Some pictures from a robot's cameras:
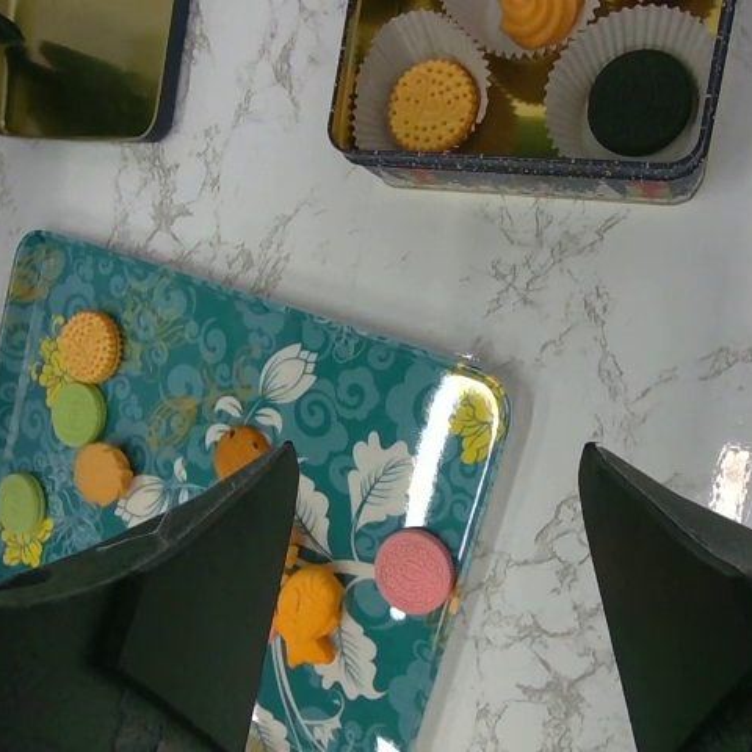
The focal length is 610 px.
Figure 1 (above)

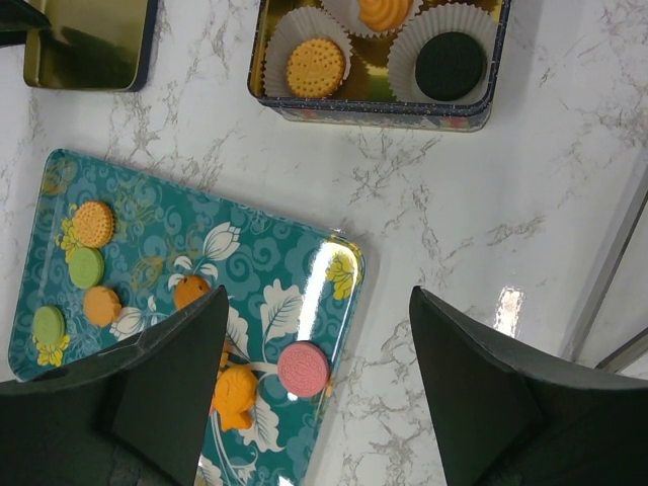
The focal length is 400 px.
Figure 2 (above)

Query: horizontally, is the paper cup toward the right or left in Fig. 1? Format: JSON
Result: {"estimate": "right"}
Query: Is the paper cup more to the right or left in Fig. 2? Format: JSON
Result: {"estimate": "right"}
